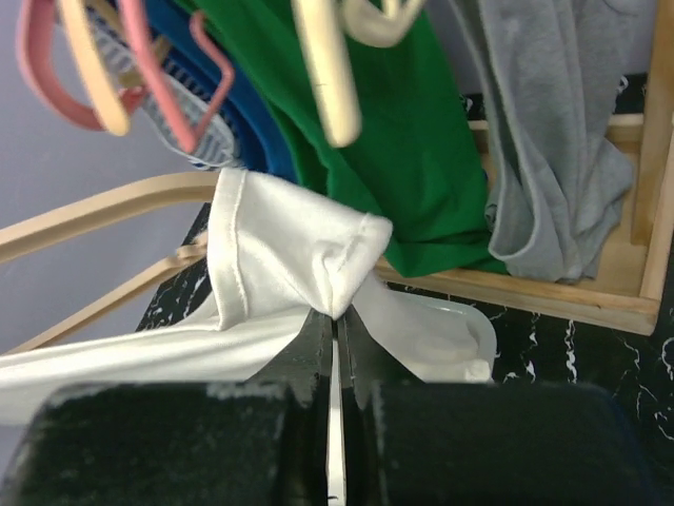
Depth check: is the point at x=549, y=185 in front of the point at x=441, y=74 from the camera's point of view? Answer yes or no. Yes.
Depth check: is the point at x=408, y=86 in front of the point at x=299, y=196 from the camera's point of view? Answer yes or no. No.
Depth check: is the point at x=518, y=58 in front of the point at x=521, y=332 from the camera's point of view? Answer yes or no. Yes.
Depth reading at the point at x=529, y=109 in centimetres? Approx. 25.4 centimetres.
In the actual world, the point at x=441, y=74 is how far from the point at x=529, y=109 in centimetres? Approx. 18.1 centimetres.
